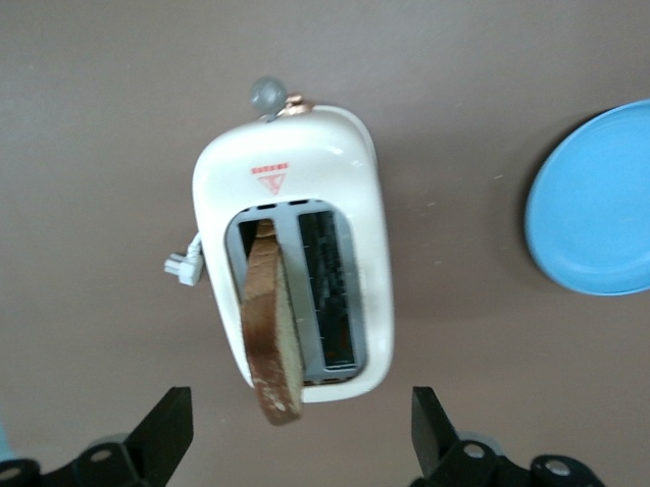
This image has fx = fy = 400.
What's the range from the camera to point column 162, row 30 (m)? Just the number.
0.376
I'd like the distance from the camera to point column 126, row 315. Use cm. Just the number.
49.1
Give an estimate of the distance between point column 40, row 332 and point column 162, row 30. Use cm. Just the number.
40.7
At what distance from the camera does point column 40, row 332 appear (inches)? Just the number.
20.0
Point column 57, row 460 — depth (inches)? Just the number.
23.2
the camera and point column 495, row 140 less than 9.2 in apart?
No.
